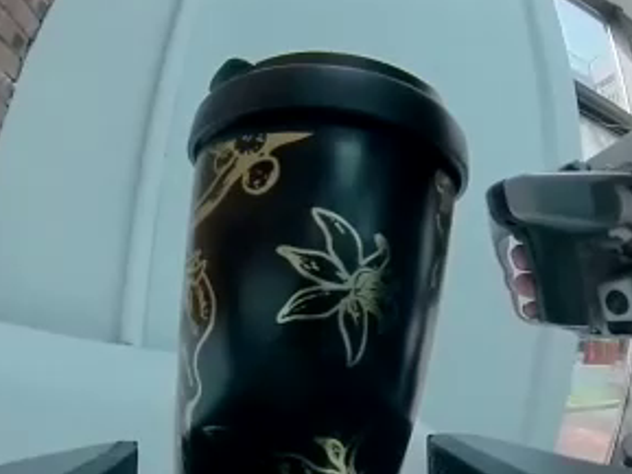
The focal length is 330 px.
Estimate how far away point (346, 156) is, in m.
0.067
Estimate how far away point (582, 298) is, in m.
0.174
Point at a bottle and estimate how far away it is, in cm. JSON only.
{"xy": [324, 363], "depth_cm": 6.8}
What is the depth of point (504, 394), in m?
0.620
